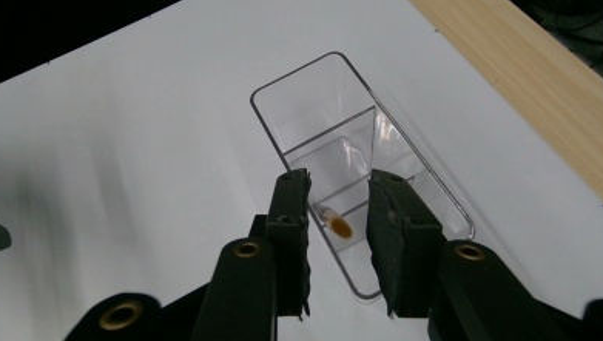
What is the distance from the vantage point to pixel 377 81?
1.017 feet

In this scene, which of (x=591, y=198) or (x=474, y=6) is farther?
(x=474, y=6)

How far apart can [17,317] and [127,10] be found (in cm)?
35.4

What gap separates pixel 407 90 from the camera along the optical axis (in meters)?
0.301

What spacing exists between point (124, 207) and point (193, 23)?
0.215m

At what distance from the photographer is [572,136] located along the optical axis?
0.937ft

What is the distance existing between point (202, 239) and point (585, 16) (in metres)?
1.569

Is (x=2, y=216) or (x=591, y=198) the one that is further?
(x=2, y=216)

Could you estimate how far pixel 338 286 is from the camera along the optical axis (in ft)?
0.795

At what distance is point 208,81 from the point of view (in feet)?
1.117

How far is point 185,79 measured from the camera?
345mm

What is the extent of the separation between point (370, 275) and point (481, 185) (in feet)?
0.363

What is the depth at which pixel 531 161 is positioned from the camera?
10.15 inches

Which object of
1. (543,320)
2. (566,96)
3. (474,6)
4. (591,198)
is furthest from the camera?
(474,6)

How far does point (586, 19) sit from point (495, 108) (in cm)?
134.9

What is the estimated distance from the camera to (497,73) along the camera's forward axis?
0.320 meters

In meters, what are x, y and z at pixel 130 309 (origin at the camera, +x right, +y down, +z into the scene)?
(-0.032, 0.026, 0.062)

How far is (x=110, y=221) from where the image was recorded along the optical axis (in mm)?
294

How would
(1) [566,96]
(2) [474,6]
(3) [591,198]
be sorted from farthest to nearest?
(2) [474,6]
(1) [566,96]
(3) [591,198]

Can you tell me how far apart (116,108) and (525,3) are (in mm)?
1494

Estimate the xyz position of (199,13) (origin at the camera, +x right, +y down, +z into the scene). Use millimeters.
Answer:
(-115, -179, 381)

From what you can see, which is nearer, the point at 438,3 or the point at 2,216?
the point at 2,216

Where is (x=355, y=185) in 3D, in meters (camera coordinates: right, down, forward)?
(0.043, 0.012, 0.268)
